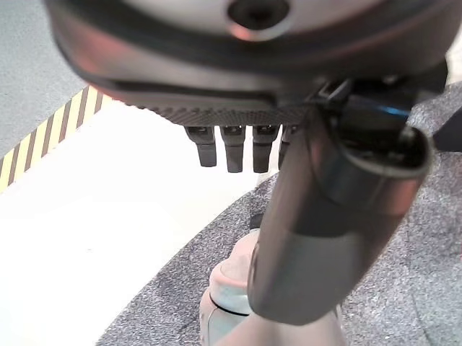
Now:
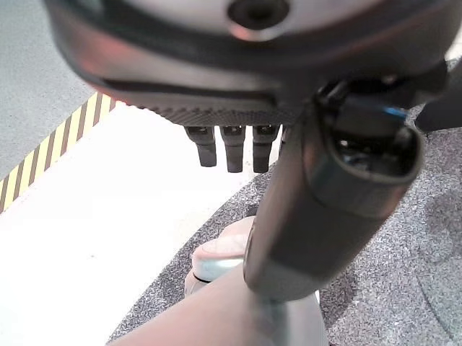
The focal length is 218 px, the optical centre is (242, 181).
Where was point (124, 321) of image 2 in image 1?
[120, 317]
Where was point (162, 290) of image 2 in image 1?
[160, 289]
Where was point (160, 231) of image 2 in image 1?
[161, 230]
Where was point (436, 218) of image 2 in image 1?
[438, 240]
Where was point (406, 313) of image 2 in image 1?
[398, 328]
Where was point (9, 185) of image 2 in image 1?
[4, 169]
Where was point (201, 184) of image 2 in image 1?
[206, 186]
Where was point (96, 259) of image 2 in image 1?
[94, 253]
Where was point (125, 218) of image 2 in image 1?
[126, 214]
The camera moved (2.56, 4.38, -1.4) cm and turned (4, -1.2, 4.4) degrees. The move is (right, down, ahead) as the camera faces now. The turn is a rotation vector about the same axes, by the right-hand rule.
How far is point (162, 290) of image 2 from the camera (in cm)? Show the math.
Match in image 1: (160, 289)
Lens distortion: small
Corrected for the turn = (160, 289) rotated by (-4, 1.2, -4.4) degrees = (171, 314)
Parallax in y = 314 - 290 = 24 px
Pixels from centre = 314 - 181 = 133 px
Depth = (focal length * move down - pixels from centre * move ahead) / parallax = (218 * 4.38 - 133 * (-1.4)) / 24 = (954.84 - (-186.2)) / 24 = 1141.04 / 24 = 47.5 cm
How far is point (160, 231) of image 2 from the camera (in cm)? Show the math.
Match in image 1: (161, 230)
Lens distortion: small
Corrected for the turn = (161, 230) rotated by (-4, 1.2, -4.4) degrees = (169, 252)
Parallax in y = 252 - 231 = 21 px
Pixels from centre = 252 - 181 = 71 px
Depth = (focal length * move down - pixels from centre * move ahead) / parallax = (218 * 4.38 - 71 * (-1.4)) / 21 = (954.84 - (-99.4)) / 21 = 1054.24 / 21 = 50.2 cm
